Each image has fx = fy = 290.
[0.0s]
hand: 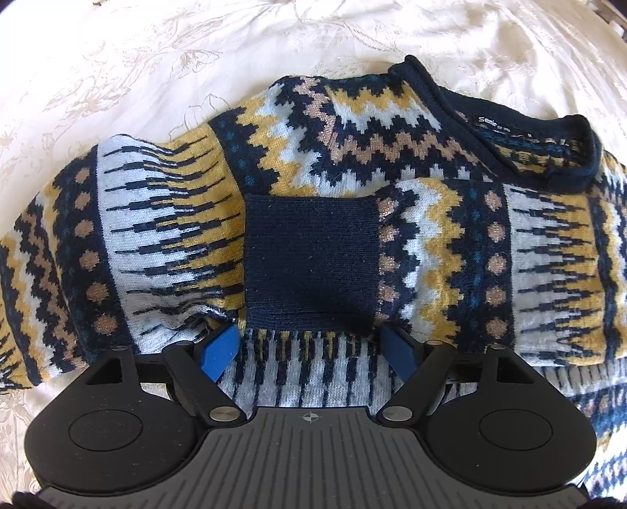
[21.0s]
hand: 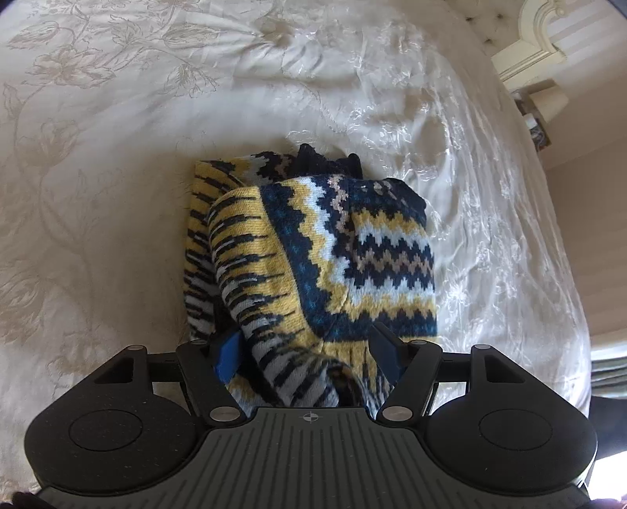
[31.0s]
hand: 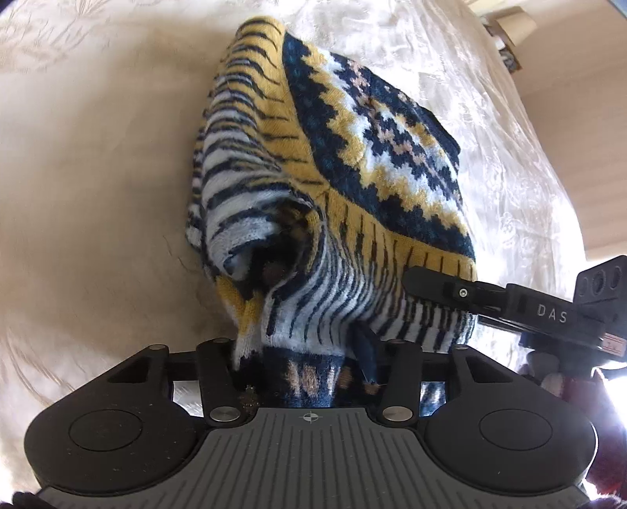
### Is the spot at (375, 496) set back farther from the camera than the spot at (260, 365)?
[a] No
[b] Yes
a

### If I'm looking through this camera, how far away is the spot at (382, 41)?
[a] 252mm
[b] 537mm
a

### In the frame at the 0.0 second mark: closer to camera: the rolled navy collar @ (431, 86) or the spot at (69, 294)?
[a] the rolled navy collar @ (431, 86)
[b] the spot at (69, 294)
b

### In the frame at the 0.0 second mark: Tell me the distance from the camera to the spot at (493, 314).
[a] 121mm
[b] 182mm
a

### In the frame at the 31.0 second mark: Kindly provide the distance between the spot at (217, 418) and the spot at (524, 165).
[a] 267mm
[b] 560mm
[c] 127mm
b

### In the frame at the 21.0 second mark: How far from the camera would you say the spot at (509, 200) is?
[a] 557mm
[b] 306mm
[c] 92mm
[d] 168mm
a

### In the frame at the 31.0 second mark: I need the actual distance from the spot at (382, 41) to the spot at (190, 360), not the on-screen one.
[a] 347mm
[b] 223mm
a

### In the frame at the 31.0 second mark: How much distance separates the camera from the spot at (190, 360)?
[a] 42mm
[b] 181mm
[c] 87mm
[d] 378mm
c

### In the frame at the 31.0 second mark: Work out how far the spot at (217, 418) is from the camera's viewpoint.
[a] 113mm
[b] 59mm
b

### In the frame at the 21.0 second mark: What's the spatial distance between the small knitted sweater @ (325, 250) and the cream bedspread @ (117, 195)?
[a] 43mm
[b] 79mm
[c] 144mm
c

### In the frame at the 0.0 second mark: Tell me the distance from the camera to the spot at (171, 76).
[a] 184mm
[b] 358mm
a

